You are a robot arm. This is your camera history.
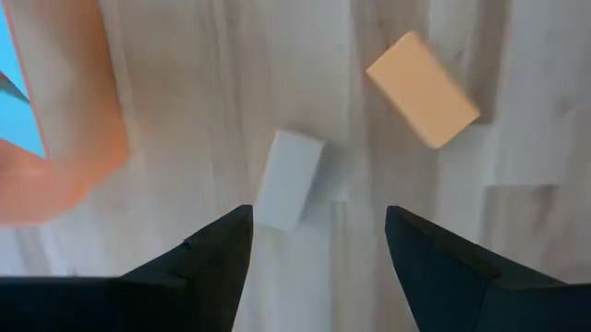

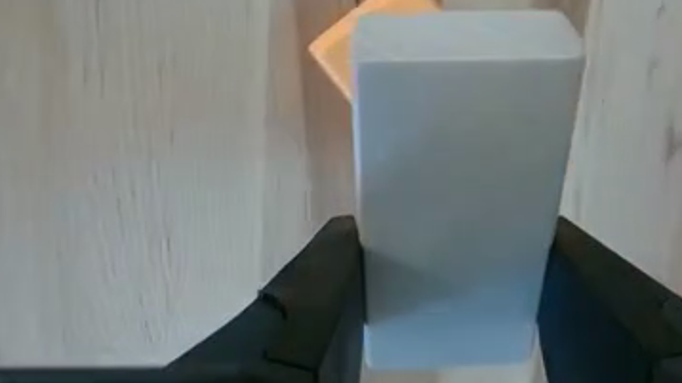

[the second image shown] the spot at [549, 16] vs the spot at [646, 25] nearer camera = The spot at [549, 16].
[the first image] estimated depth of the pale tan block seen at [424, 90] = 162 mm.
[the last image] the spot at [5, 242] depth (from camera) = 153 mm.
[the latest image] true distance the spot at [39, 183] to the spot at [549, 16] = 123 mm.
